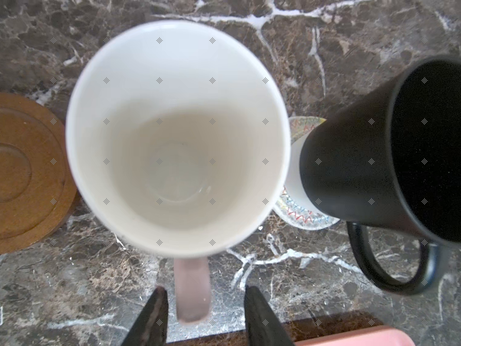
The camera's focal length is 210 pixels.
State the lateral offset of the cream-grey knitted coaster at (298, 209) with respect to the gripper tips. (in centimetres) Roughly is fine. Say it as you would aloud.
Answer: nine centimetres right
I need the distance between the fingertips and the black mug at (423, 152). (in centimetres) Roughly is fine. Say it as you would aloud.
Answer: seventeen centimetres
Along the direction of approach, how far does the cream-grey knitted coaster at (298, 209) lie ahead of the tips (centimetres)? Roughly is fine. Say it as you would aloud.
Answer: ten centimetres
